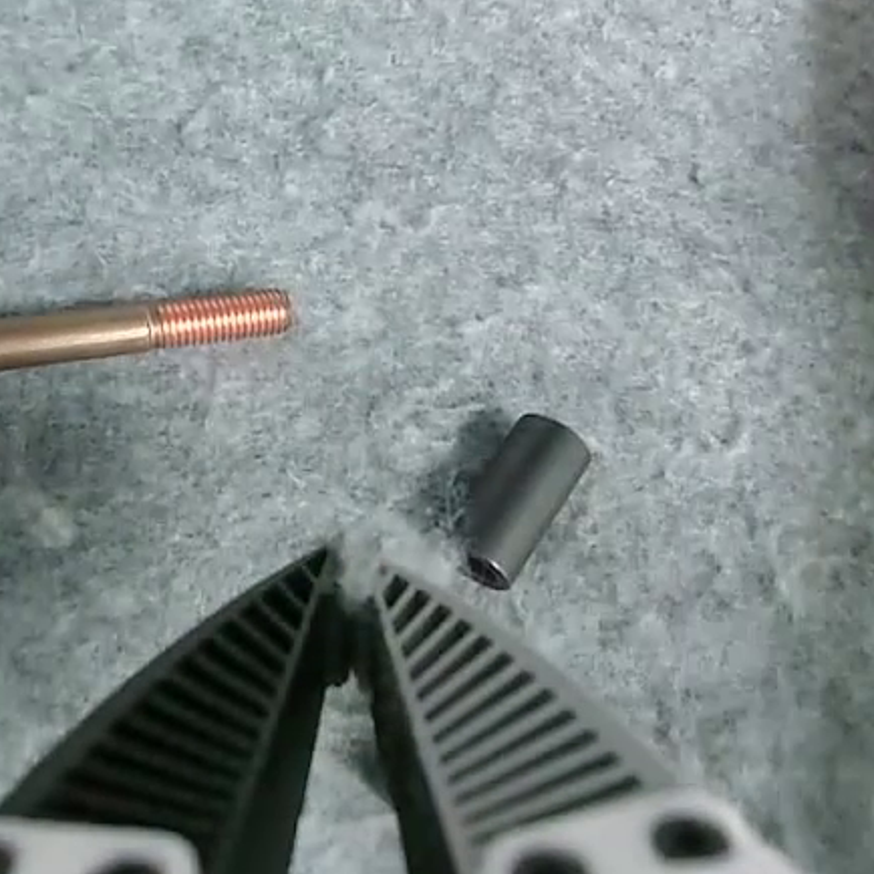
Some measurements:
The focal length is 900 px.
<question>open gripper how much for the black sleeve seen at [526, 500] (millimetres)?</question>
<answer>roughly 18 millimetres</answer>
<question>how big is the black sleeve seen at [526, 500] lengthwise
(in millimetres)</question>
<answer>About 37 millimetres, I think.</answer>
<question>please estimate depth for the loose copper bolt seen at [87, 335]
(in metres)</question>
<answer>0.174 metres from the camera.</answer>
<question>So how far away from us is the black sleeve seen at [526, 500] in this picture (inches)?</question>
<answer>It's about 7.2 inches away.</answer>
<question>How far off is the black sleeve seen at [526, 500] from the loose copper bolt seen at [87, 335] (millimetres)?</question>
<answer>Best guess: 91 millimetres.</answer>
